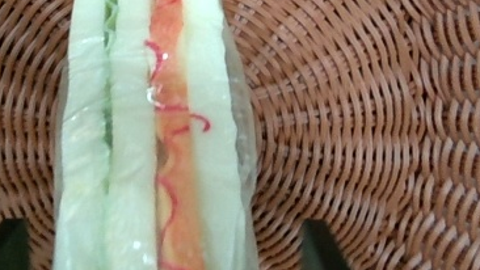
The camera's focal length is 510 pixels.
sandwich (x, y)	<158, 168>
